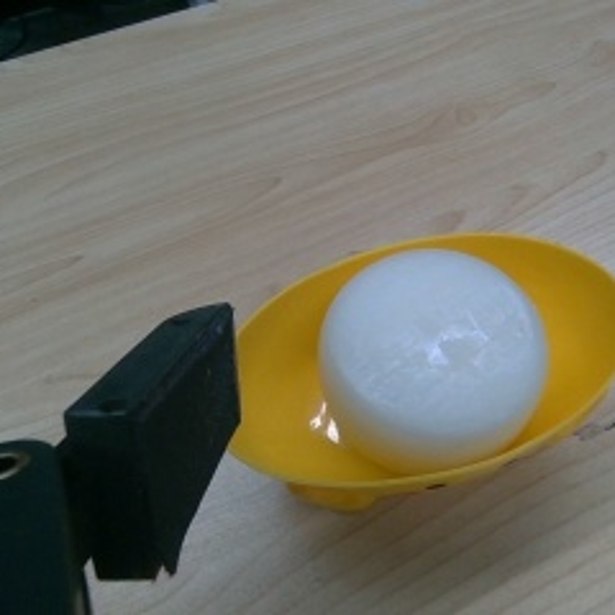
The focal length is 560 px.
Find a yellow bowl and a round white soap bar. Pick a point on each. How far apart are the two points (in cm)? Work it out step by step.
Yellow bowl: pixel (285, 442), depth ≈ 16.5 cm
Round white soap bar: pixel (431, 352), depth ≈ 14.8 cm
Gap across the image ≈ 5.0 cm
Depth gap = 16.5 - 14.8 = 1.7 cm
Distance = √(gap across the image² + depth gap²) = √(5.0² + 1.7²) = 5.3 cm
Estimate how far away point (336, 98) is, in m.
0.307
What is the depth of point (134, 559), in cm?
6.9
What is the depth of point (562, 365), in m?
0.172
